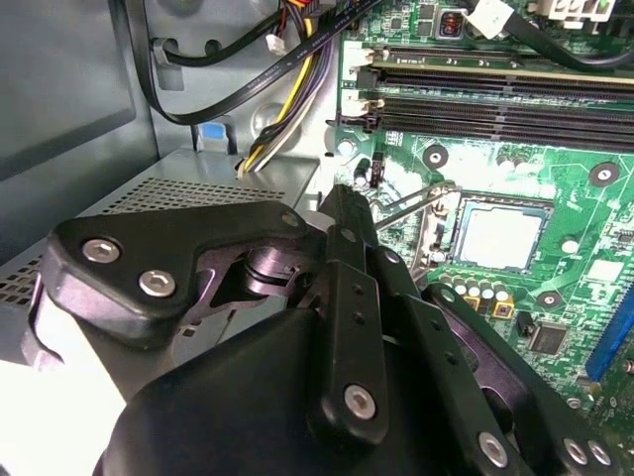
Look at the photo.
- Looking at this photo, what's the depth of the green motherboard at (527, 136)?
A) 25.6 cm
B) 17.2 cm
- B
- Hey, how wide's the chip at (547, 341)? (in cm)
- 1.8 cm
- In this picture, how far from the camera is the chip at (547, 341)?
A) 23.0 cm
B) 42.8 cm
- A
